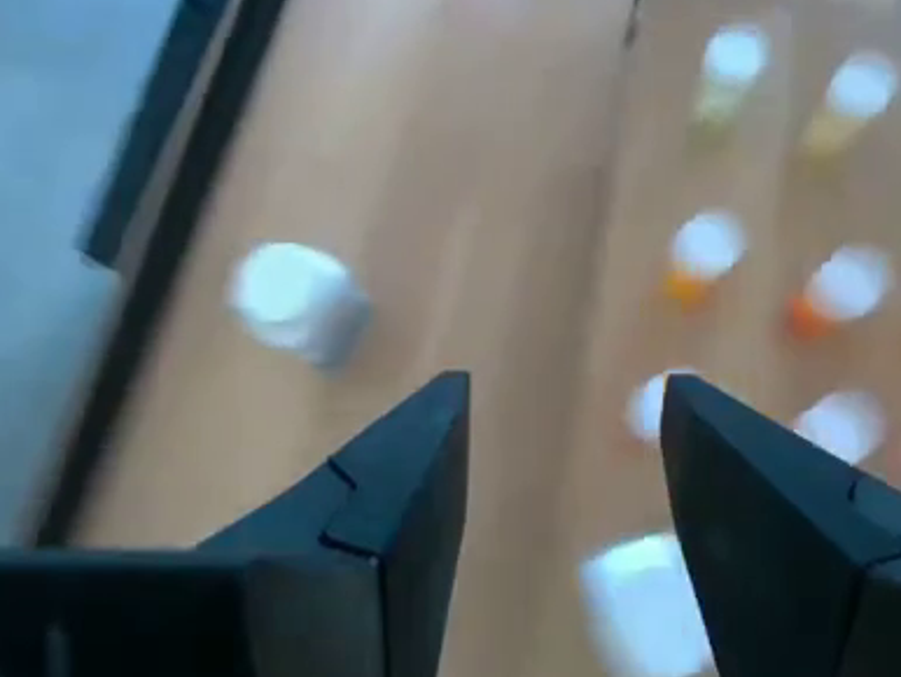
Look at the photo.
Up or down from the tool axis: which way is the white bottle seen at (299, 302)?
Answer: down
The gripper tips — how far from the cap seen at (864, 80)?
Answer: 34.1 cm
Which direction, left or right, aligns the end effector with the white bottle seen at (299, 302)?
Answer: left
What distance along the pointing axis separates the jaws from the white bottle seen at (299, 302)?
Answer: 22.7 cm
